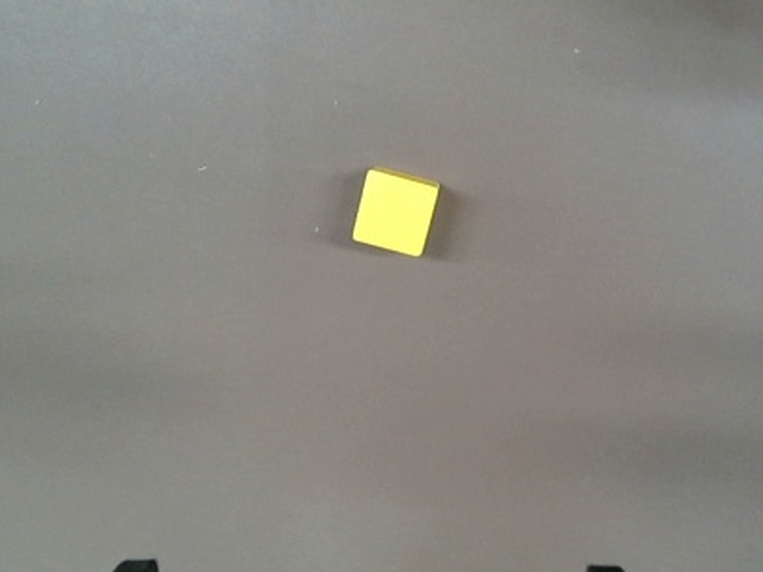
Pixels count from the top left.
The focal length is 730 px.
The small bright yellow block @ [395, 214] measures 4.8 centimetres across.
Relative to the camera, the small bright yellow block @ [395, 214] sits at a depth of 49.6 centimetres.
